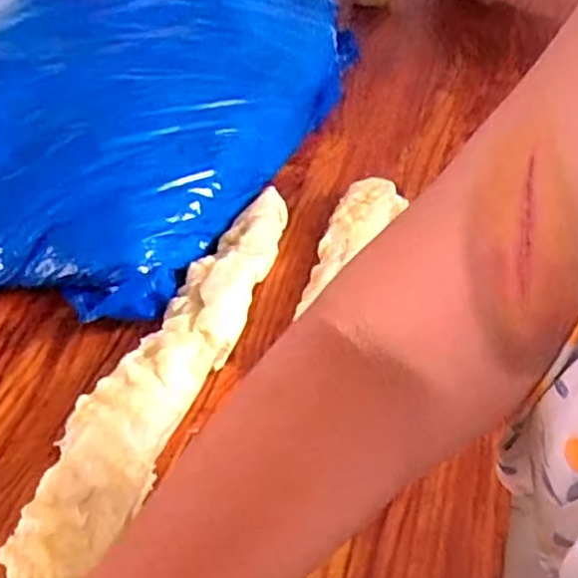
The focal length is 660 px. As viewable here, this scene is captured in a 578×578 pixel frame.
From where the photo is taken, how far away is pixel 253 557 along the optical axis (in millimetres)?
248

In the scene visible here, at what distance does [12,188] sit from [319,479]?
65.6cm

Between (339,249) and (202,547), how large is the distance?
0.542 meters

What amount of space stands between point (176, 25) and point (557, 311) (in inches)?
34.12

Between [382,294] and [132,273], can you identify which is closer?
[382,294]

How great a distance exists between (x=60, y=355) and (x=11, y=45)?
0.460m

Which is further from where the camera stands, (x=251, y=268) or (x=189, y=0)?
(x=189, y=0)

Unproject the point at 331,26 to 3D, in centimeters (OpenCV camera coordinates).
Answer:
(7.3, -41.1, 117.0)

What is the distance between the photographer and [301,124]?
3.349ft

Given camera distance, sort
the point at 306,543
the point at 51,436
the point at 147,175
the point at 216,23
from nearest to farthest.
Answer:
the point at 306,543
the point at 51,436
the point at 147,175
the point at 216,23

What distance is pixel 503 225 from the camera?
0.252m

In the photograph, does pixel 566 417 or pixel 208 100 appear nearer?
pixel 566 417

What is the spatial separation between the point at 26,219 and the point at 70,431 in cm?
27.3

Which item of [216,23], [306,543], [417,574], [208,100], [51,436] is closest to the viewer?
[306,543]

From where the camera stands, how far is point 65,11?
3.319 ft

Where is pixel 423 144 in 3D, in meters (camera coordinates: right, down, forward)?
(0.192, -0.195, 0.982)

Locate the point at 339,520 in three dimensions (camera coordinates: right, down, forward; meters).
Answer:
(0.021, 0.096, 0.263)

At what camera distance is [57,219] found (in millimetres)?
755

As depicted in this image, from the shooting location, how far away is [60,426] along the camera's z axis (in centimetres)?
64.3

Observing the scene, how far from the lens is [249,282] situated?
2.443 ft

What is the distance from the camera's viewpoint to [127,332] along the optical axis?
73.2 centimetres

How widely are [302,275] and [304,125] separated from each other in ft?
1.029

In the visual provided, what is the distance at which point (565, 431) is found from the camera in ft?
0.849
